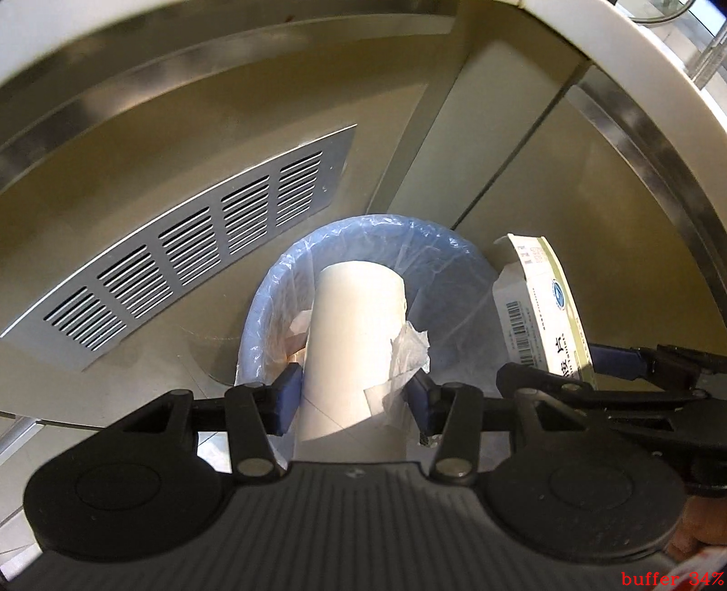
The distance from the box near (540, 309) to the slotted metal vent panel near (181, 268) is 19.6 cm.
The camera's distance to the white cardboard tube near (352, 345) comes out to 14.9 cm.
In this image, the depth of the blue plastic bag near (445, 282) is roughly 32.4 cm.
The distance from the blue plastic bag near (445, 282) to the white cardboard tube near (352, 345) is 20.0 cm.
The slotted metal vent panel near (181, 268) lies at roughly 17.9 cm from the camera.
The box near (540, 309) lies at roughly 15.0 cm from the camera.
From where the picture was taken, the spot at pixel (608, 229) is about 19.0 cm away.
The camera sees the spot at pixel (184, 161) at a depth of 12.1 cm.
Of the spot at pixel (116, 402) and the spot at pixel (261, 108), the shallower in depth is the spot at pixel (261, 108).
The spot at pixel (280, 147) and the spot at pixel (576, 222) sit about 21.1 cm from each other.
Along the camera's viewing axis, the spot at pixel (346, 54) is 12.9 cm out.
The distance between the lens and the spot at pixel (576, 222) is 21.0 cm.
